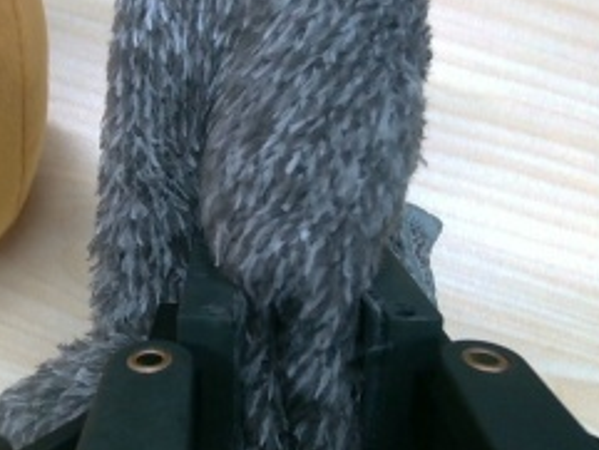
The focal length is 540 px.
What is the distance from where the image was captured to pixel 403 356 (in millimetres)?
73

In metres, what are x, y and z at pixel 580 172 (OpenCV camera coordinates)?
(0.105, -0.019, 0.217)

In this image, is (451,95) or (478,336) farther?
(451,95)

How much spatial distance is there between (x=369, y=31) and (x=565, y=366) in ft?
0.507

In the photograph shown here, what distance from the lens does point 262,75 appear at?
0.075 m

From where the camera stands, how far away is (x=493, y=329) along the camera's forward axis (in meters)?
0.187

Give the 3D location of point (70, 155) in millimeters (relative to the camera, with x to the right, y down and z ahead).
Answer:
(-81, -25, 183)

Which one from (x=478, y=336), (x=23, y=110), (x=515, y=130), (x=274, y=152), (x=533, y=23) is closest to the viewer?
(x=274, y=152)

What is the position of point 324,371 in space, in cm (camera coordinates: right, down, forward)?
(0.3, 2.0, 7.5)

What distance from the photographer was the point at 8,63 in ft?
0.357

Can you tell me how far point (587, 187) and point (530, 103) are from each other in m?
0.039

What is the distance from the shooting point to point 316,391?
7.5 cm

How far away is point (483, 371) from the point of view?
6.9 centimetres

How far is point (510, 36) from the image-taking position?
237mm

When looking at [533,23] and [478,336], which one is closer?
[478,336]

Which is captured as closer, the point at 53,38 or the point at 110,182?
the point at 110,182

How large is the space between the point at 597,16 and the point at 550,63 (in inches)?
1.49

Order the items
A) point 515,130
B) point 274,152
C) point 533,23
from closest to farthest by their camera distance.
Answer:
point 274,152 → point 515,130 → point 533,23

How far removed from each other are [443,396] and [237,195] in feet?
0.121

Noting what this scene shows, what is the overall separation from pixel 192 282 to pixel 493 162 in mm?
164

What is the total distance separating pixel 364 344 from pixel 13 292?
0.433 feet

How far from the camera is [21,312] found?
0.527 ft

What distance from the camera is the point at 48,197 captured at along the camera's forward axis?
17.6 cm
